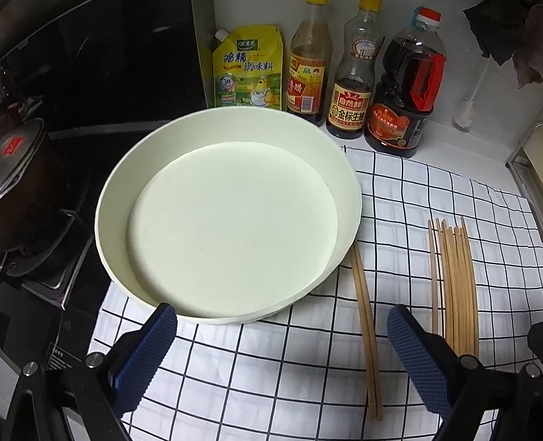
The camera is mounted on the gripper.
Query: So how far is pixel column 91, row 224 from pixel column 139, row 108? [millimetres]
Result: 256 mm
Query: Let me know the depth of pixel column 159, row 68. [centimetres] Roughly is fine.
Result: 36 cm
